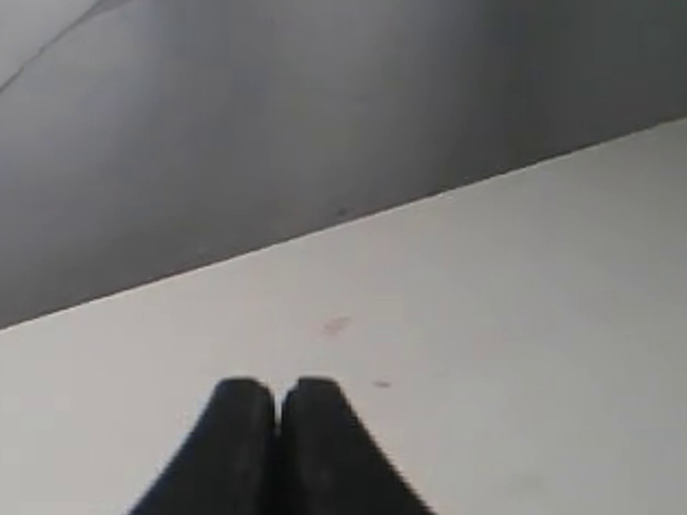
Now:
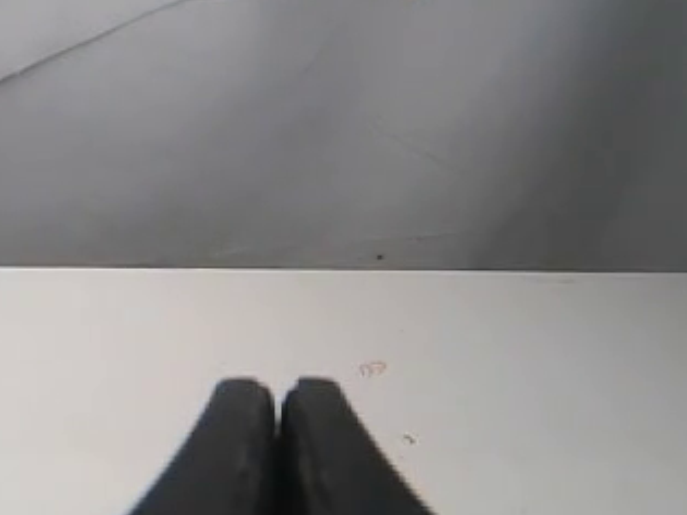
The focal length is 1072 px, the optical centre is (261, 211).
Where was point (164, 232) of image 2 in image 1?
[130, 255]
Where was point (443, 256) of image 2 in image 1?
[405, 196]
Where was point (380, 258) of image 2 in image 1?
[345, 217]
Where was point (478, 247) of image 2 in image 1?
[436, 177]
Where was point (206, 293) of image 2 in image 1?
[172, 304]
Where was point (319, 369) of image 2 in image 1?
[295, 346]
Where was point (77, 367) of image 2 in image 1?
[59, 417]
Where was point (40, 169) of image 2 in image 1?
out of view
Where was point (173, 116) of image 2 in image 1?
[100, 141]
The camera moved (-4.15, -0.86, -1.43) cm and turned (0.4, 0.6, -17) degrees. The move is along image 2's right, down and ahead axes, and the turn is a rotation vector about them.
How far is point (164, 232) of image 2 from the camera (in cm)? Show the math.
Same point in image 1: (130, 255)
Lens distortion: small
Without the rotation = (130, 255) rotated by (-0.4, -0.6, 17) degrees = (110, 221)
Parallax in x = 110 − 164 = -54 px
Pixels from centre = 110 − 261 = -151 px
Depth = (focal length × move right − pixels from centre × move ahead) ÷ parallax = (1072 × (-4.15) − (-151) × (-1.43)) ÷ (-54) = (-4448.8 − 215.93) ÷ (-54) = -4664.73 ÷ (-54) = 86.4 cm
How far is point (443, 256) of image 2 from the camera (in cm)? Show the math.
Same point in image 1: (405, 196)
Lens distortion: small
Without the rotation = (405, 196) rotated by (-0.4, -0.6, 17) degrees = (391, 244)
Parallax in x = 391 − 443 = -52 px
Pixels from centre = 391 − 261 = 130 px
Depth = (focal length × move right − pixels from centre × move ahead) ÷ parallax = (1072 × (-4.15) − 130 × (-1.43)) ÷ (-52) = (-4448.8 − (-185.9)) ÷ (-52) = -4262.9 ÷ (-52) = 82.0 cm
